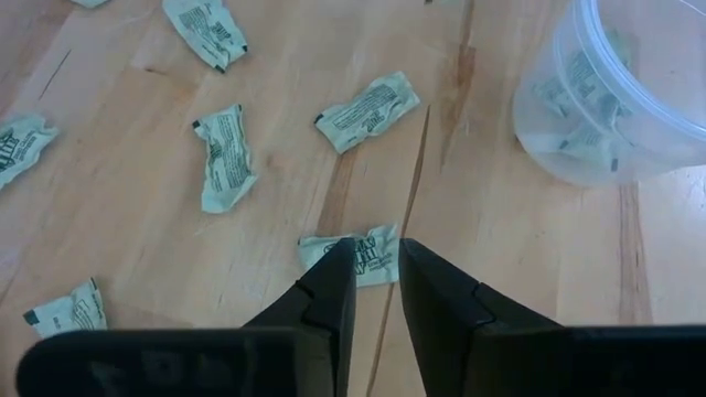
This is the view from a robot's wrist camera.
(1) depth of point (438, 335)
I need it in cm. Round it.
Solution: roughly 8 cm
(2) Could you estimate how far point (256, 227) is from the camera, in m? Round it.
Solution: roughly 0.18 m
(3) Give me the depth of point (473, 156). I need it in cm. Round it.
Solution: roughly 20 cm
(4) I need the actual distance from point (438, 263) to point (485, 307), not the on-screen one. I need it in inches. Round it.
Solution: roughly 1 in
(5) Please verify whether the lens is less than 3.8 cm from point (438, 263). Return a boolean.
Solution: false
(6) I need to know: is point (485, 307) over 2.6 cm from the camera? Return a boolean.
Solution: true
